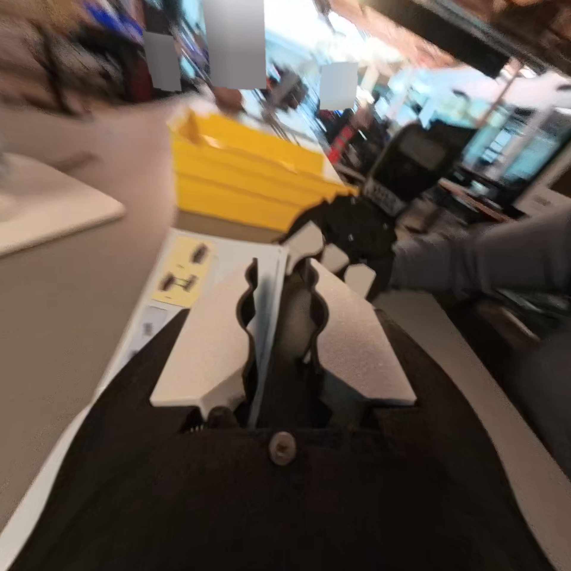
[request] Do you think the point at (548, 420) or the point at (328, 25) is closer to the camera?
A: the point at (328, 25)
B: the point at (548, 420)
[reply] B
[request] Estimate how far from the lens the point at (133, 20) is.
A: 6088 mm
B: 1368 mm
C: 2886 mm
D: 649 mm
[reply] C
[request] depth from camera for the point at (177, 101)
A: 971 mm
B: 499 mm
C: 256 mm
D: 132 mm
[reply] A
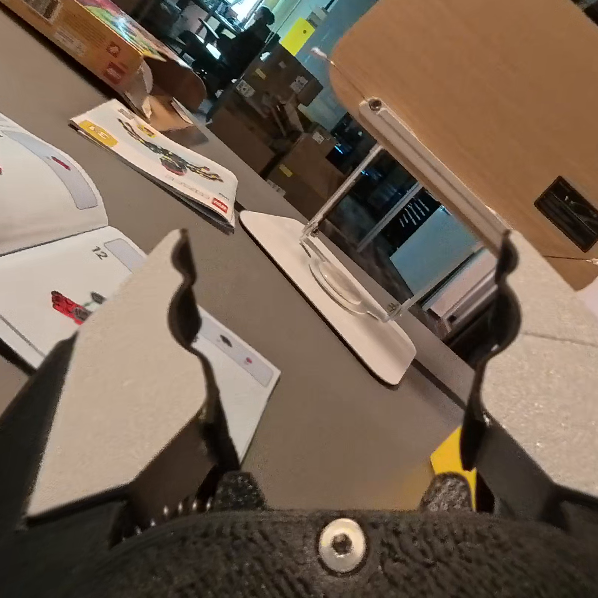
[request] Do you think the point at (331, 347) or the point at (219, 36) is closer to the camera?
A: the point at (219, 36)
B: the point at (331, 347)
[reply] B
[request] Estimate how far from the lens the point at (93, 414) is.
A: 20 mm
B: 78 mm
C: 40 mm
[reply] B
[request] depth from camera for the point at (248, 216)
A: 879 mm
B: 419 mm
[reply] B
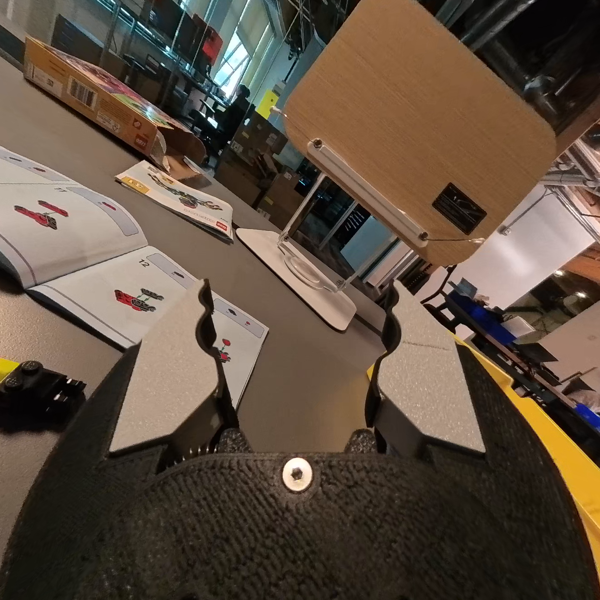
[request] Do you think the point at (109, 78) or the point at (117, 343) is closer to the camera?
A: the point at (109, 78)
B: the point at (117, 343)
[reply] B
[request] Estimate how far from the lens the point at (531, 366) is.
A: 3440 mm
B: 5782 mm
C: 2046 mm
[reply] C
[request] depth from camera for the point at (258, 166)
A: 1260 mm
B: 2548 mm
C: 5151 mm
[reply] B
